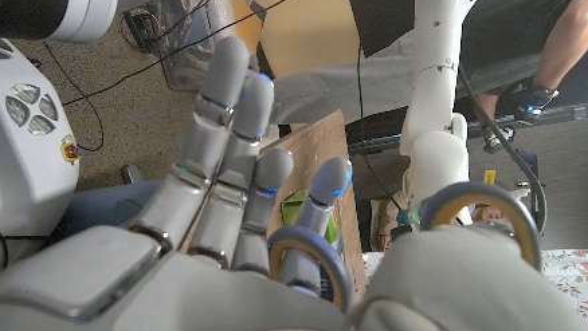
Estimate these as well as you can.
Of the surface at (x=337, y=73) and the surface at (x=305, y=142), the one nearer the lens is the surface at (x=305, y=142).
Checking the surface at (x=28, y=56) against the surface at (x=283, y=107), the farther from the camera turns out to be the surface at (x=283, y=107).
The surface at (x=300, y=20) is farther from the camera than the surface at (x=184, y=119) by 57 cm.
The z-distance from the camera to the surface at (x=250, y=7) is 172 cm.
